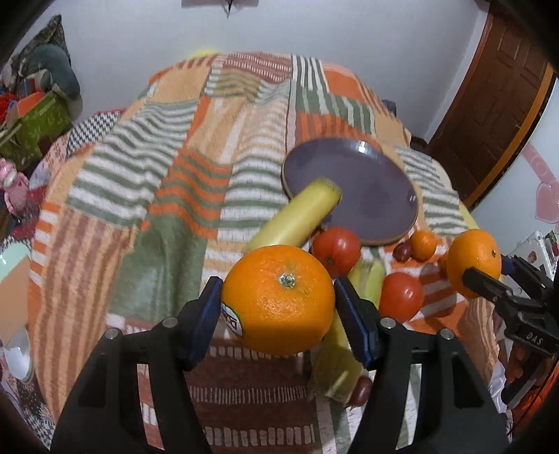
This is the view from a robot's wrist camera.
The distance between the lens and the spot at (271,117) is 0.32 metres.
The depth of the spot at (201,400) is 0.10 metres.
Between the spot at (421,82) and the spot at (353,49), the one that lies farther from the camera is the spot at (421,82).
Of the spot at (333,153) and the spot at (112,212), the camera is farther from the spot at (333,153).
